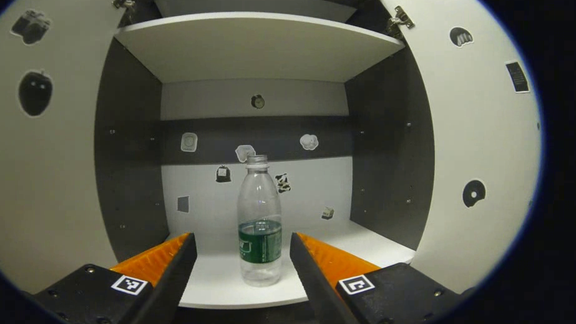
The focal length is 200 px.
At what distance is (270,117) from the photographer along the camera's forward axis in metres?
0.46

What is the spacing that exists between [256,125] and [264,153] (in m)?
0.07

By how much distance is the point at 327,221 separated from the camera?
20.61 inches

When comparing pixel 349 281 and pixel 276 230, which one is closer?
pixel 349 281

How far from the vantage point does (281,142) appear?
46.9cm

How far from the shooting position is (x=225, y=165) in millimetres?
433

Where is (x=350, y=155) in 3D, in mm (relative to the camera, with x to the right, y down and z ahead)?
(172, -17, 528)

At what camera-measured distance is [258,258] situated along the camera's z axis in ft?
0.80

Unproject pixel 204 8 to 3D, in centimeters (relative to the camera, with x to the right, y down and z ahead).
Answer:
(-16.3, -39.4, 29.1)

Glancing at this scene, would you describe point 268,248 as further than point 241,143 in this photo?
No

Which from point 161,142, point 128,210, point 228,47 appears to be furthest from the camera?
point 161,142

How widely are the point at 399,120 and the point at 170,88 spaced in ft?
1.69

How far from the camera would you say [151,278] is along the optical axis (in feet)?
0.23

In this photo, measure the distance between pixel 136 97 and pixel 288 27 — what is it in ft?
0.95

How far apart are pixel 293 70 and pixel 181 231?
0.51 meters

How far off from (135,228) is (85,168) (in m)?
0.16

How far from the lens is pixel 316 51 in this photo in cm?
32.4

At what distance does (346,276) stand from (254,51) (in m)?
0.38

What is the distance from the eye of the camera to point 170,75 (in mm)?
344

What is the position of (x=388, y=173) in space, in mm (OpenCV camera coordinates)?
(218, 30, 391)

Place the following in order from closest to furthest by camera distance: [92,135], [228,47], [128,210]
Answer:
[92,135]
[128,210]
[228,47]

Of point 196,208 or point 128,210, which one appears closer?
point 128,210

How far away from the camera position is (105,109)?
6.40 inches
